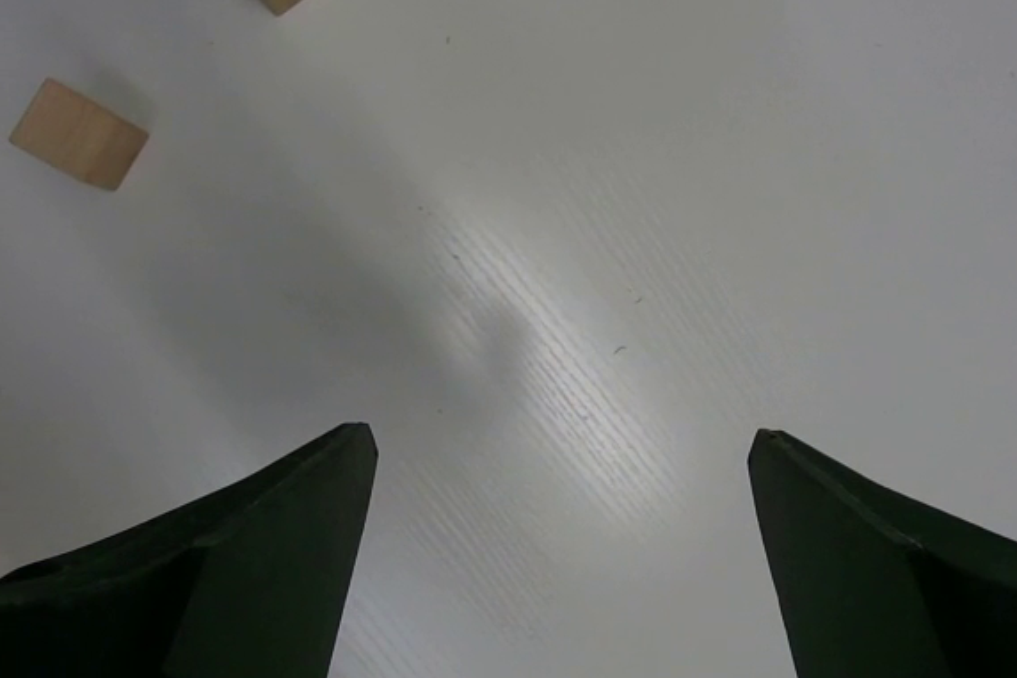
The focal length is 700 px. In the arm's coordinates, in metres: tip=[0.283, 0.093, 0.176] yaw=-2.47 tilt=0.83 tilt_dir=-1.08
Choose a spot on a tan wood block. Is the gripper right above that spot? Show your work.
Tan wood block: at (64, 129)
Going straight down, the gripper lands at: (485, 373)
Gap right in the picture ≈ -0.166 m
Gap up in the picture ≈ 0.103 m
Picture right, in the arm's axes = (cos(yaw), sin(yaw)) = (cos(-2.47), sin(-2.47)) = (-0.783, -0.622)
Picture up, in the arm's axes = (-sin(yaw), cos(yaw)) = (0.622, -0.783)
Move = gap right * picture right + gap up * picture up = -0.166 * (-0.783, -0.622) + 0.103 * (0.622, -0.783) = (0.194, 0.023) m
Goal = tip + move = (0.283, 0.093) + (0.194, 0.023) = (0.477, 0.116) m
Length of the move = sqrt(0.194^2 + 0.023^2) = 0.195 m
Lined up (within 0.02 m)? 0.195 >= 0.02, so no
